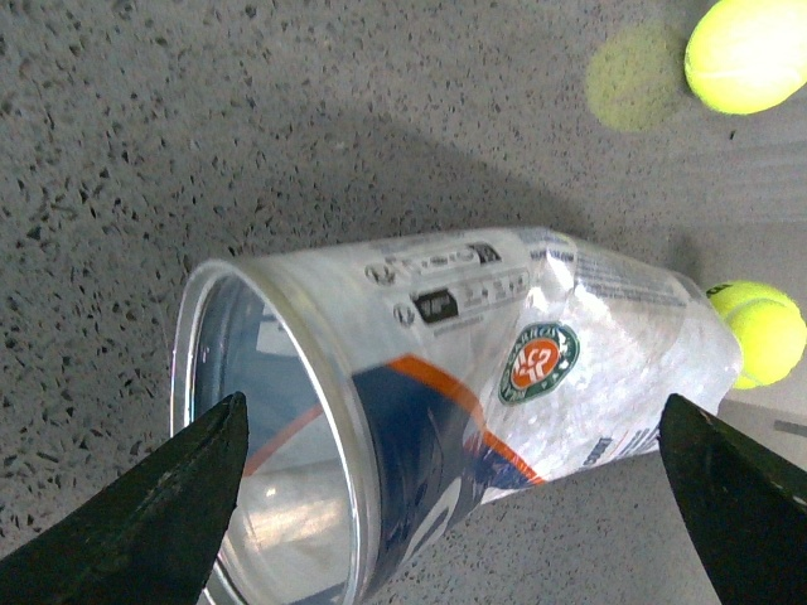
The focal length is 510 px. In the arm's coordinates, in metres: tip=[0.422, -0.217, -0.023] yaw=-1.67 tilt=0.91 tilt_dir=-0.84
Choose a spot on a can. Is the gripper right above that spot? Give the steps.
Can: at (426, 377)
Going straight down, the gripper lands at: (446, 415)
Error right in the image ≈ -0.006 m
Error up in the image ≈ 0.007 m
Image right, in the arm's axes = (cos(yaw), sin(yaw)) = (cos(-1.67), sin(-1.67)) = (-0.099, -0.995)
Image up, in the arm's axes = (-sin(yaw), cos(yaw)) = (0.995, -0.099)
Move = error right × image right + error up × image up = -0.006 × (-0.099, -0.995) + 0.007 × (0.995, -0.099) = (0.008, 0.005) m
New position = tip + move = (0.422, -0.217) + (0.008, 0.005) = (0.430, -0.212) m
Distance to move = √(0.008² + 0.005²) = 0.009 m
Lined up (within 0.02 m)? 0.009 < 0.02, so yes
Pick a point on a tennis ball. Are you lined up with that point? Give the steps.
Tennis ball: at (763, 318)
Going straight down, the gripper lands at: (446, 415)
Error right in the image ≈ 0.272 m
Error up in the image ≈ 0.038 m
Image right, in the arm's axes = (cos(yaw), sin(yaw)) = (cos(-1.67), sin(-1.67)) = (-0.099, -0.995)
Image up, in the arm's axes = (-sin(yaw), cos(yaw)) = (0.995, -0.099)
Move = error right × image right + error up × image up = 0.272 × (-0.099, -0.995) + 0.038 × (0.995, -0.099) = (0.011, -0.274) m
New position = tip + move = (0.422, -0.217) + (0.011, -0.274) = (0.433, -0.491) m
Distance to move = √(0.011² + (-0.274)²) = 0.274 m
Lined up (within 0.02 m)? 0.274 ≥ 0.02, so no
